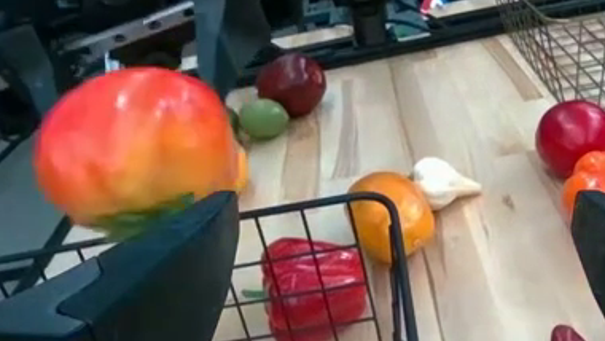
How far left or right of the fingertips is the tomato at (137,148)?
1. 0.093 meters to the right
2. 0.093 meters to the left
2

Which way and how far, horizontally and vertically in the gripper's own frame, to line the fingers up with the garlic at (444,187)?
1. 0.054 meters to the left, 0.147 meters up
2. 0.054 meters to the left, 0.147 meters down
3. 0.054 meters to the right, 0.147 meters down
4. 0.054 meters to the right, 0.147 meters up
3

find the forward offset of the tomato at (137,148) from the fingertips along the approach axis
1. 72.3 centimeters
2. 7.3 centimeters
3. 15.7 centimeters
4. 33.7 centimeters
2

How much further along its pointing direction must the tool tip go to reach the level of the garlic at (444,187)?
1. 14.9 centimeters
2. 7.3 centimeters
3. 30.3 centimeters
3

